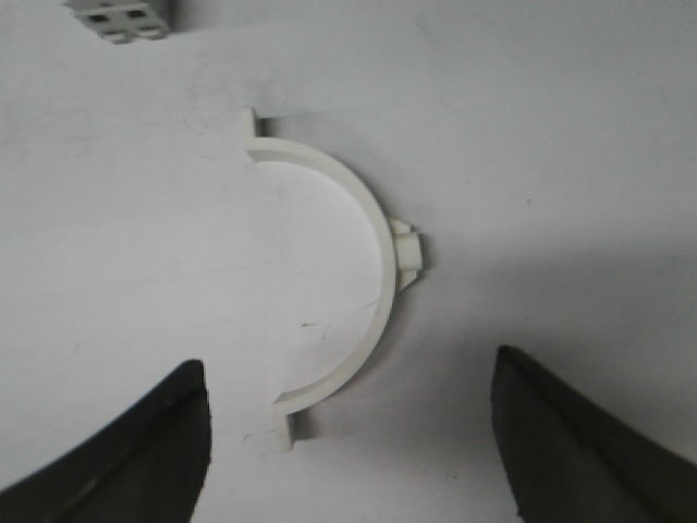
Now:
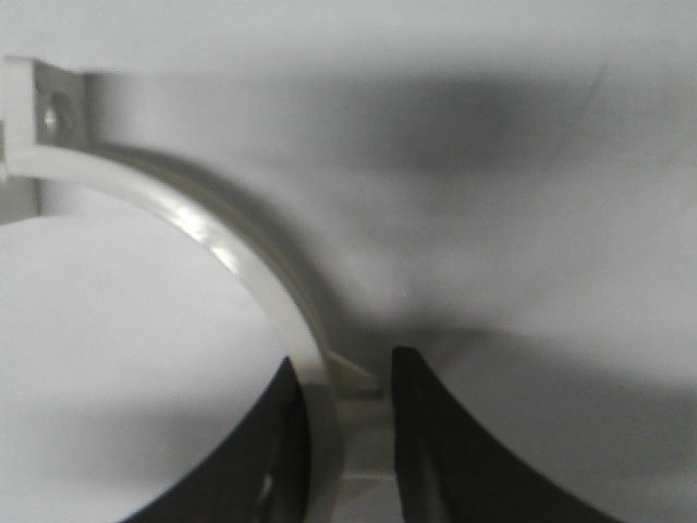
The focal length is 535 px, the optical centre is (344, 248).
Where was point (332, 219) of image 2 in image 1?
out of view
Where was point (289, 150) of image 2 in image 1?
out of view
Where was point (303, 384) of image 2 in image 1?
on the gripper
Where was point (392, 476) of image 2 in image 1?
on the gripper
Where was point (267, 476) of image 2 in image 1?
on the gripper
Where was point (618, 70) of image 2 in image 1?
out of view
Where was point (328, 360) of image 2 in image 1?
on the gripper
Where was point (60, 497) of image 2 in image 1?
out of view
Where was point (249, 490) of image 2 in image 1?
on the gripper
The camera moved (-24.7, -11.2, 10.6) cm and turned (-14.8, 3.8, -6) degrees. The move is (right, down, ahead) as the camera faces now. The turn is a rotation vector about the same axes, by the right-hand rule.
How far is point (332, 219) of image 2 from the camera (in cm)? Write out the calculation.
In image 1: out of view, so can't triangulate
Estimated depth: about 12.3 cm
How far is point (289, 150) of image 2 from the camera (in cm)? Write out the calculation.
In image 1: out of view, so can't triangulate
Estimated depth: about 12.0 cm
